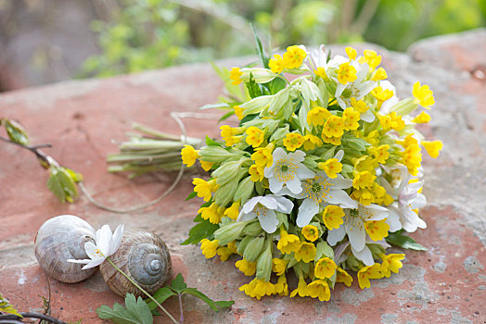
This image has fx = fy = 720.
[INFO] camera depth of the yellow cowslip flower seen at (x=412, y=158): 38.4 centimeters.
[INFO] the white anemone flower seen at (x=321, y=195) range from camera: 37.3 centimeters.
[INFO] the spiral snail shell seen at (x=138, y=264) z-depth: 37.8 centimeters.
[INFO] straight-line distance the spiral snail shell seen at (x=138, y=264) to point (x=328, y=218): 10.2 centimeters.
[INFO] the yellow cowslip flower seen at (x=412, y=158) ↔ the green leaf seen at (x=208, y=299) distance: 13.1 centimeters.
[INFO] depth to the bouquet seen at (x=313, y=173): 37.1 centimeters.
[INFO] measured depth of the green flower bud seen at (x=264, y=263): 37.2 centimeters.
